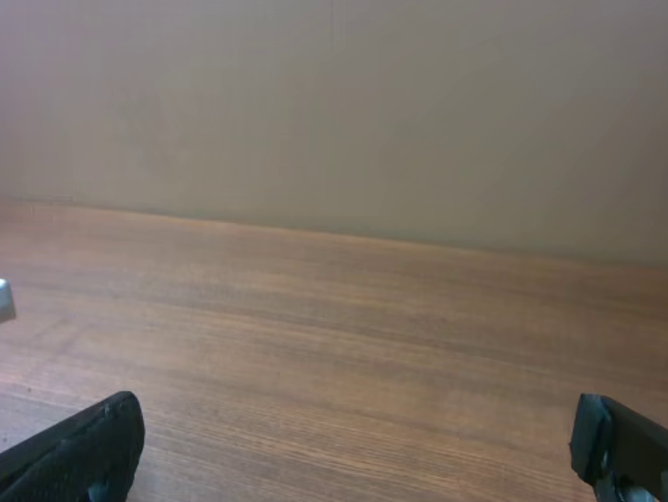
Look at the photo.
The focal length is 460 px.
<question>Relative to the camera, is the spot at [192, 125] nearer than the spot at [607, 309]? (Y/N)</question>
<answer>N</answer>
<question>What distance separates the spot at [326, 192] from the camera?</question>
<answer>66.1 centimeters</answer>
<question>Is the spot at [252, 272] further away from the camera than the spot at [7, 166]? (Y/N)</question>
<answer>N</answer>
